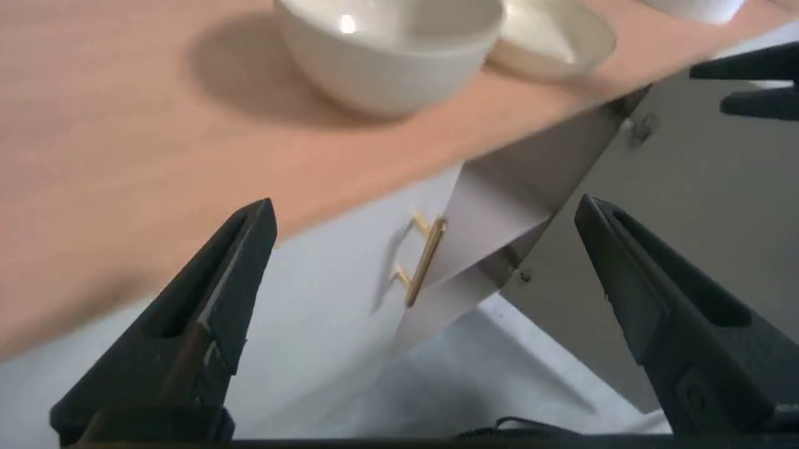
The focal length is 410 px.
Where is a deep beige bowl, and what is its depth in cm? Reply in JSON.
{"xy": [390, 54], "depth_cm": 20.2}
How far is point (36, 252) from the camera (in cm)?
16.2
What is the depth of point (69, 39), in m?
0.263
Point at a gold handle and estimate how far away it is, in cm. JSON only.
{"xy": [433, 231], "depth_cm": 34.8}
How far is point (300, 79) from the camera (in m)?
0.276
